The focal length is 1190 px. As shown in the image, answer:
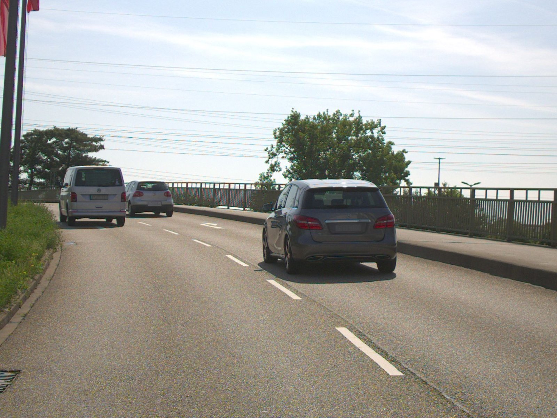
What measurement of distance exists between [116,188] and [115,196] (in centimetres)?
32

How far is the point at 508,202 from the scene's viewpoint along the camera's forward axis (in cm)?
2775

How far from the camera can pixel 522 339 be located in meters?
11.7

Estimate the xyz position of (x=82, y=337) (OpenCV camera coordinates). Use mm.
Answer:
(-1978, 1291, 12017)

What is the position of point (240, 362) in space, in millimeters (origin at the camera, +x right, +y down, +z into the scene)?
(-326, 1323, 10350)

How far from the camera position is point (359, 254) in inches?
712

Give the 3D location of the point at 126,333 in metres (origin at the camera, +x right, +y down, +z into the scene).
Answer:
(-1.58, 1.28, 12.34)

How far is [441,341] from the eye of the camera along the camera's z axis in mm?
11556

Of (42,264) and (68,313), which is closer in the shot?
(68,313)

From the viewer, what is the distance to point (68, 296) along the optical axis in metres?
16.2

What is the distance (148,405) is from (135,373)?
1363 mm

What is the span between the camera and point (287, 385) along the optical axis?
919cm

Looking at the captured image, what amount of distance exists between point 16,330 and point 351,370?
4.36 metres

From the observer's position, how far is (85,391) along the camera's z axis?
8946 mm

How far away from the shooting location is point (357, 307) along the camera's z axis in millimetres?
14716

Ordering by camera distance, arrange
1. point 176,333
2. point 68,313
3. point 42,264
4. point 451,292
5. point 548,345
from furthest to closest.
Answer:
point 42,264
point 451,292
point 68,313
point 176,333
point 548,345

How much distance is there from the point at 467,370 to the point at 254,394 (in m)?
2.04

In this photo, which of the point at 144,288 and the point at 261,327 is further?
the point at 144,288

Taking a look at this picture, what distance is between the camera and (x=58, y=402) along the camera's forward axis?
8.52m

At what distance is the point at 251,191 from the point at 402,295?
126 feet

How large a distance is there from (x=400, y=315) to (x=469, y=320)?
34.1 inches

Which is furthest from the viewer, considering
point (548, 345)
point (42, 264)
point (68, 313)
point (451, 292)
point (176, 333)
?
point (42, 264)
